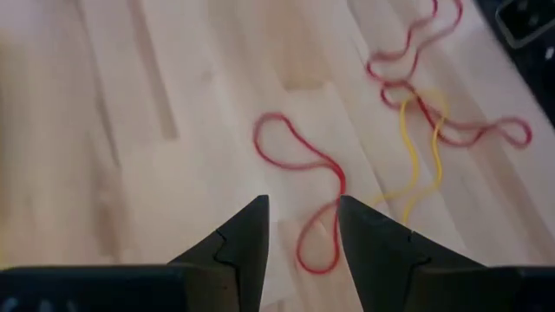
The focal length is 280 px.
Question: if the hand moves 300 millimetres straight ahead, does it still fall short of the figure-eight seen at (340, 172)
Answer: nope

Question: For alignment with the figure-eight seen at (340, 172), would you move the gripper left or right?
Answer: Should be right.

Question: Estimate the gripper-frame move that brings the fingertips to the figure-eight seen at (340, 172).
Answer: Shift 36 millimetres to the right, 28 millimetres down and 102 millimetres forward.

